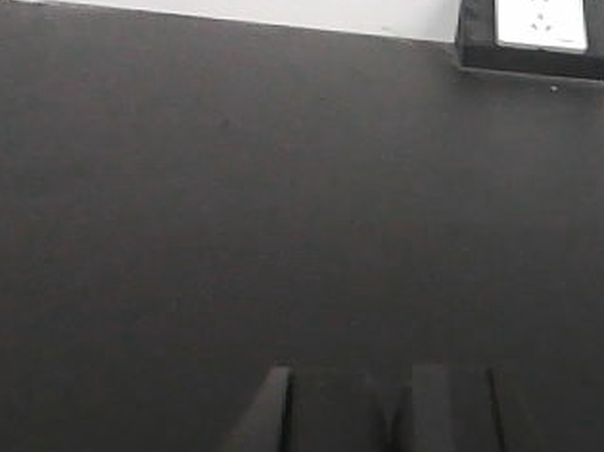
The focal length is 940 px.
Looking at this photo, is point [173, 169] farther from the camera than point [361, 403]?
Yes

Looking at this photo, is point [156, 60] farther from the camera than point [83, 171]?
Yes

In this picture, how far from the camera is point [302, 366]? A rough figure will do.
42 centimeters

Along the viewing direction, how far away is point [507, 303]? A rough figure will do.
49 centimeters

